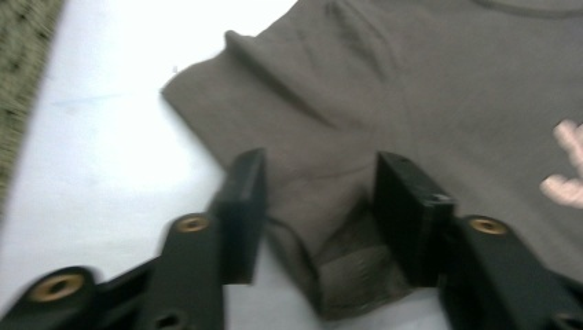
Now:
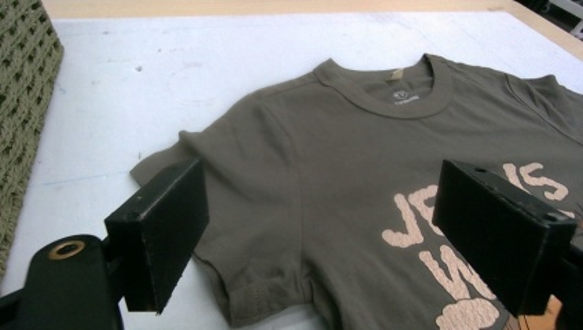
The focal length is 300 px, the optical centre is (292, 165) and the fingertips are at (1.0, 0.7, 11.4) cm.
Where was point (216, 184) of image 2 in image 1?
[281, 104]
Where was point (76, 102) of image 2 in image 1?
[93, 4]
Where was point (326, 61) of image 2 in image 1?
out of view
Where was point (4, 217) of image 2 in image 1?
[1, 145]
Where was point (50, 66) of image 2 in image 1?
out of view
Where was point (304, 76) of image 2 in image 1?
out of view
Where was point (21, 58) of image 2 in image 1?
out of view
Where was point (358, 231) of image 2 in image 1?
[504, 176]
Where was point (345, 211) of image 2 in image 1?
[481, 146]
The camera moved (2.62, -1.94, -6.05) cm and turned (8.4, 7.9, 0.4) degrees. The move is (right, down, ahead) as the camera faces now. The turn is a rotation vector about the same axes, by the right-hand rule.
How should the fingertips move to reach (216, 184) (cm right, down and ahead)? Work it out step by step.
Match in image 1: (281, 104)
Lens distortion: small
With the camera's turn undone = (281, 104) rotated by (-8.4, -7.9, -0.4) degrees = (239, 149)
Shift in y = 149 − 184 = -35 px
Pixels from centre = 149 − 165 = -16 px
Depth = (focal length × move down − pixels from centre × move ahead) / shift = (300 × (-1.94) − (-16) × (-6.05)) / (-35) = (-582 − 96.8) / (-35) = -678.8 / (-35) = 19.4 cm
Right of the camera = (x − centre x) × depth / focal length = (216 − 292) × 19.4 / 300 = -4.9 cm
Down from the camera = (y − centre y) × depth / focal length = (184 − 165) × 19.4 / 300 = 1.2 cm
From the fingertips = (right, down, depth) − fingertips = (-4.9, 1.2, 19.4) − (1.0, 0.7, 11.4) = (-5.9, 0.5, 8.0) cm
If I closed now, would that point be between the fingertips? no
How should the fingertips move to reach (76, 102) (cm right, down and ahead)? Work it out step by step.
Match in image 1: (93, 4)
Lens distortion: small
With the camera's turn undone = (93, 4) rotated by (-8.4, -7.9, -0.4) degrees = (43, 45)
Shift in y = 45 − 102 = -57 px
Pixels from centre = 45 − 165 = -120 px
Depth = (focal length × move down − pixels from centre × move ahead) / shift = (300 × (-1.94) − (-120) × (-6.05)) / (-57) = (-582 − 726) / (-57) = -1308 / (-57) = 22.9 cm
Right of the camera ≈ -16.7 cm
Down from the camera ≈ -4.9 cm
From the fingertips = (right, down, depth) − fingertips = (-16.7, -4.9, 22.9) − (1.0, 0.7, 11.4) = (-17.7, -5.6, 11.5) cm
If I closed now, would that point be between the fingertips? no
